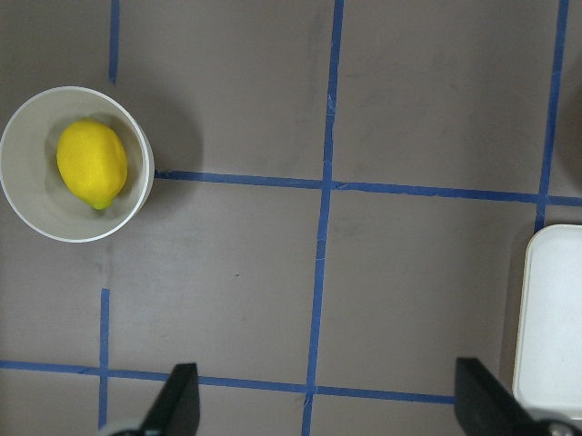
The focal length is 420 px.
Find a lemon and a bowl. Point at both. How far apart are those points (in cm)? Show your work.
Lemon: pixel (92, 159), depth ~ 42.0 cm
Bowl: pixel (37, 193), depth ~ 44.1 cm
Offset across the image ~ 7.5 cm
Depth offset = 44.1 - 42.0 = 2.1 cm
Straight-line distance = sqrt(offset across the image**2 + depth offset**2) = sqrt(7.5**2 + 2.1**2) = 7.8 cm
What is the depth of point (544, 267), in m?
0.470
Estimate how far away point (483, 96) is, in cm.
45.8
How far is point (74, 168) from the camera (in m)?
0.421
